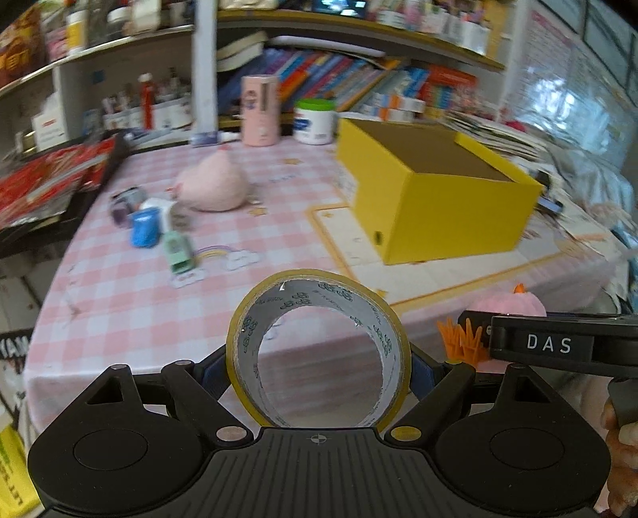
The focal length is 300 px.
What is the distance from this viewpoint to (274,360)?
25.1cm

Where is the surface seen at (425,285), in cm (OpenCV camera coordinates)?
(11.9, 1.2, 32.5)

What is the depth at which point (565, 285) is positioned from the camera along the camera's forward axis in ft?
1.339

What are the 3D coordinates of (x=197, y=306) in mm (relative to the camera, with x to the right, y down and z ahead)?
(-121, 30, 275)

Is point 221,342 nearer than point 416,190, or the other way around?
point 221,342

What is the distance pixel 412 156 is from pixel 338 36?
1.674 ft

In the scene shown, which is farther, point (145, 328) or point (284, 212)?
point (284, 212)

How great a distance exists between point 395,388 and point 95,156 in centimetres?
62.9

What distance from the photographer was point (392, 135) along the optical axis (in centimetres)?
44.8

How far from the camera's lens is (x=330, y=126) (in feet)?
2.062

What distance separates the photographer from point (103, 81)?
609mm

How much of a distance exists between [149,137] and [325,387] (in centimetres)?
78.4

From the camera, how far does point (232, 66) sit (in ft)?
1.859

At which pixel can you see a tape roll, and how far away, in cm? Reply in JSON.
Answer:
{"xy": [318, 351], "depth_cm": 26.2}

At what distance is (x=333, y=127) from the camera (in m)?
0.648

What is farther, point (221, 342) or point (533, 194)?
point (533, 194)

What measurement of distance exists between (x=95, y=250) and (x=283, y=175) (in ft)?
1.098

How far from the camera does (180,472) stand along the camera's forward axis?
1.75 inches
